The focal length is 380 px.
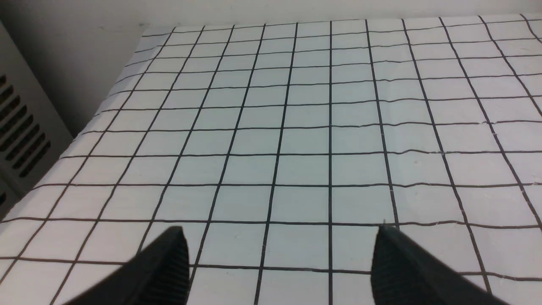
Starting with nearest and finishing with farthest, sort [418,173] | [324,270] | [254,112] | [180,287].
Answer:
[180,287] → [324,270] → [418,173] → [254,112]

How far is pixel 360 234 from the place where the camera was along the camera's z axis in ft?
0.916

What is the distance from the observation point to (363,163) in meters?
0.333

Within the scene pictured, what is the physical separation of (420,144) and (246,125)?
16.8 cm

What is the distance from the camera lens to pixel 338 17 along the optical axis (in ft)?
1.777

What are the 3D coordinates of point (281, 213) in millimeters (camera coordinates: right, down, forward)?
(7, 44, 303)

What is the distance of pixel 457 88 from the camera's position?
1.298 feet

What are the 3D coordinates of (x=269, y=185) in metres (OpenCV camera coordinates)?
(-0.003, 0.024, 0.326)

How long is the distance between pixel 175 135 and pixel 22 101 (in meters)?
0.269

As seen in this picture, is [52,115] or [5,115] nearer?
[5,115]

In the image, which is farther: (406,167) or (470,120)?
(470,120)

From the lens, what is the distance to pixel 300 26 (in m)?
0.545

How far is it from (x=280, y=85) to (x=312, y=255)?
229 mm

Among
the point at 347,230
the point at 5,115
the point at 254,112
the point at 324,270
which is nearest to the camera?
the point at 324,270

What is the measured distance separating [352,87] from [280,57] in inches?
4.60

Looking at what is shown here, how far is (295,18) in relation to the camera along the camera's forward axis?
0.554 metres

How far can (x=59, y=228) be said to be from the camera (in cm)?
31.5

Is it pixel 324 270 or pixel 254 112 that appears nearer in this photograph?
pixel 324 270

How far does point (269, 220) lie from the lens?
29.9 centimetres

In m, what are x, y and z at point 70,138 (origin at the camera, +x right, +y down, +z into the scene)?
(-0.319, -0.030, 0.606)

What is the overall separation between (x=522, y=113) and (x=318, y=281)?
0.256 meters

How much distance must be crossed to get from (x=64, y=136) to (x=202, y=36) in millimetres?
264

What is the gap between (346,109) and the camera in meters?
0.392
